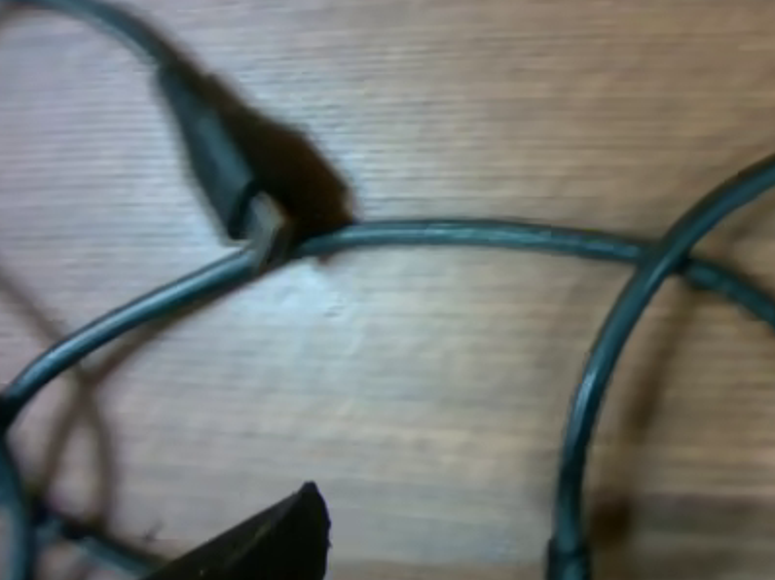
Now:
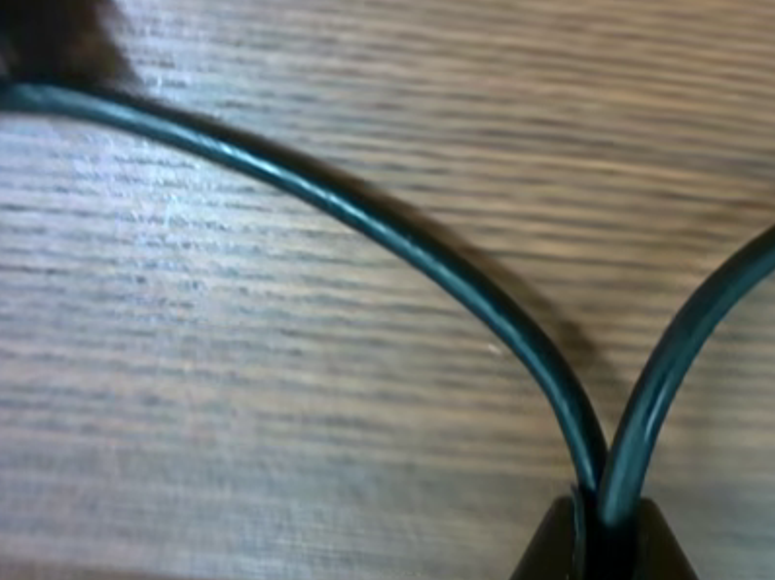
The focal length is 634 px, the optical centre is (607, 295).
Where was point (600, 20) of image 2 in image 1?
[732, 133]
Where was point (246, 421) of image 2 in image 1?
[486, 457]
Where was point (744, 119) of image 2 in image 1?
out of view
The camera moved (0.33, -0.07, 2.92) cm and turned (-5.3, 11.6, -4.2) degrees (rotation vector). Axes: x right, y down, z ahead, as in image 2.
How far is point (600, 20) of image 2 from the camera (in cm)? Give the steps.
Match in image 1: (732, 133)
Lens distortion: small
Without the rotation = (732, 133) rotated by (5.3, -11.6, 4.2) degrees = (617, 78)
Disparity in y = 78 - 20 = 58 px
Pixels from centre = 78 - 295 = -217 px
Depth = (focal length · move down - pixels from centre · move ahead) / disparity = (634 · (-0.07) - (-217) · 2.92) / 58 = (-44.38 - (-633.64)) / 58 = 589.26 / 58 = 10.2 cm
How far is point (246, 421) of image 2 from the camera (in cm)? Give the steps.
Match in image 1: (486, 457)
Lens distortion: small
Without the rotation = (486, 457) rotated by (5.3, -11.6, 4.2) degrees = (339, 389)
Disparity in x = 339 - 246 = 93 px
Pixels from centre = 339 - 607 = -268 px
Depth = (focal length · move right - pixels from centre · move ahead) / disparity = (634 · 0.33 - (-268) · 2.92) / 93 = (209.22 - (-782.56)) / 93 = 991.78 / 93 = 10.7 cm
